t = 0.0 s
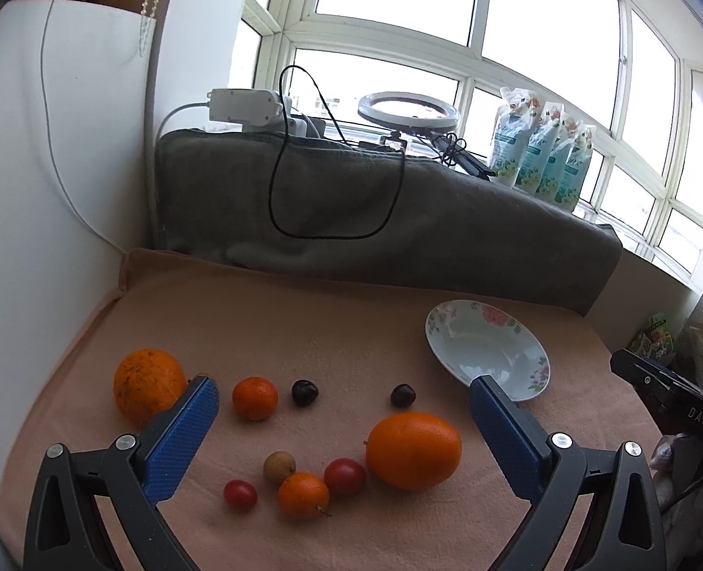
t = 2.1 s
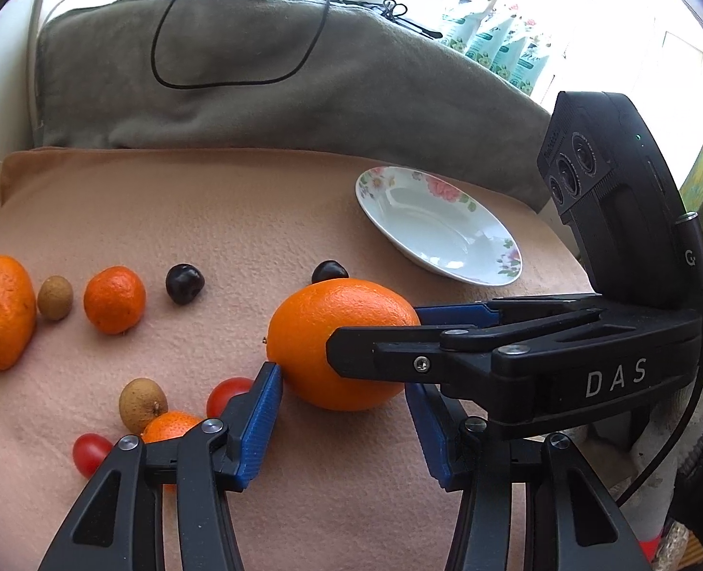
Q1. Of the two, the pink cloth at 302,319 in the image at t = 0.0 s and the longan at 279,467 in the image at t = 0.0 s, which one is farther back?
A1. The pink cloth

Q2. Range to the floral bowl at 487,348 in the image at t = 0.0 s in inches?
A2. About 14.5 inches

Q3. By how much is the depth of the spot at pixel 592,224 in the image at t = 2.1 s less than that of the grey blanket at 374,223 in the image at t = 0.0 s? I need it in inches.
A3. 11.1 inches

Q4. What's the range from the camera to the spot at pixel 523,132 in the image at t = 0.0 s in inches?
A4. About 18.4 inches

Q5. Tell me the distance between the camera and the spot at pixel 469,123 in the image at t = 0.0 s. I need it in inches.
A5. About 39.8 inches

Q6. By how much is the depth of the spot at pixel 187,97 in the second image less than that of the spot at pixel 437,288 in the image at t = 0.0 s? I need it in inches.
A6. 8.6 inches

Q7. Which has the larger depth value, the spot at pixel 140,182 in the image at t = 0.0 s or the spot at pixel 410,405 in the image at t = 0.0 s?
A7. The spot at pixel 140,182 in the image at t = 0.0 s

